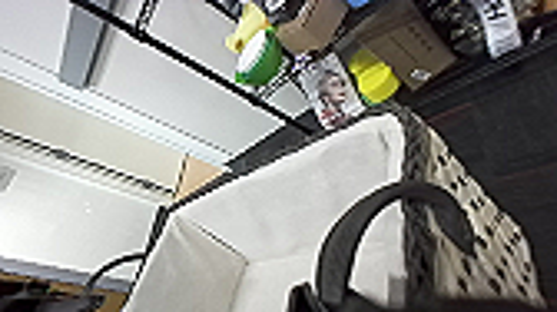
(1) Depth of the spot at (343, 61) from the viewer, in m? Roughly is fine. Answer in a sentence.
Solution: Looking through the camera, the spot at (343, 61) is about 1.07 m away.
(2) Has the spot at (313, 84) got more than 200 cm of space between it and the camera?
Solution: No
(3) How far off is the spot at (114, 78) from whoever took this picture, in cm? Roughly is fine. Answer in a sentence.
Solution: The estimated depth of the spot at (114, 78) from the camera is 148 cm.
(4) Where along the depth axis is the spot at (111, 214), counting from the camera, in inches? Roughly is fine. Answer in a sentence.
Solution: The spot at (111, 214) sits 107 in from the camera.
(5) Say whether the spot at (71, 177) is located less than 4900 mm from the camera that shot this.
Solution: Yes
